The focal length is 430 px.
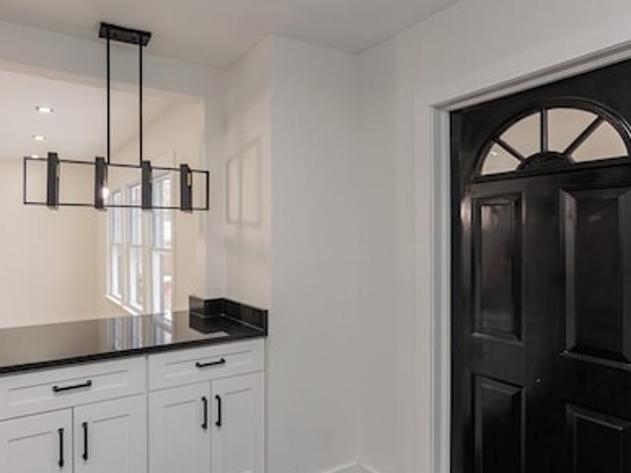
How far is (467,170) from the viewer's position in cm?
228

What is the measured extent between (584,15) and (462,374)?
5.29 ft

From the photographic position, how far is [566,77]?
6.27 feet

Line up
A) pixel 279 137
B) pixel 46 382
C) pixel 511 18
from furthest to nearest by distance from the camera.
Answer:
pixel 279 137 > pixel 511 18 > pixel 46 382

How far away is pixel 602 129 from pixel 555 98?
0.23m

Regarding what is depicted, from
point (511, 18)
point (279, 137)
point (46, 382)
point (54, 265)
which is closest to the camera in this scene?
point (46, 382)

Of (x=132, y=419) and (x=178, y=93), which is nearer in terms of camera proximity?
(x=132, y=419)

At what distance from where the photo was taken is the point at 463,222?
7.54ft

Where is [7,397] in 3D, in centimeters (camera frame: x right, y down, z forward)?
(-126, 66, 152)

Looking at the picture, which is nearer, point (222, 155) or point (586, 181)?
point (586, 181)

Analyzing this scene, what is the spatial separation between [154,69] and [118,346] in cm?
166

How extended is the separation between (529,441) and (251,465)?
4.35 ft

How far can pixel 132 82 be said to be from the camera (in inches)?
93.7

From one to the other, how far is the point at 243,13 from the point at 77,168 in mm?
5228

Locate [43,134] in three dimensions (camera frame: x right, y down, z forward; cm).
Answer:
(-310, -116, 435)

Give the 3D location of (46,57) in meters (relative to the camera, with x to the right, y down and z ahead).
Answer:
(-1.46, -0.97, 2.08)

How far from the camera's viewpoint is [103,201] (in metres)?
2.01

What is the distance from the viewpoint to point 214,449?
2138 mm

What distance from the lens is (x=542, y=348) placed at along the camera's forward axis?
2.00 metres

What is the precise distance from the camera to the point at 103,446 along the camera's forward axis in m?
1.77

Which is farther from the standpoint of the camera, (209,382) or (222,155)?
(222,155)

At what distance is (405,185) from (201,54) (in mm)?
1441

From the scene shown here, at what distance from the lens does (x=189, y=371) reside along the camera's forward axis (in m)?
2.07
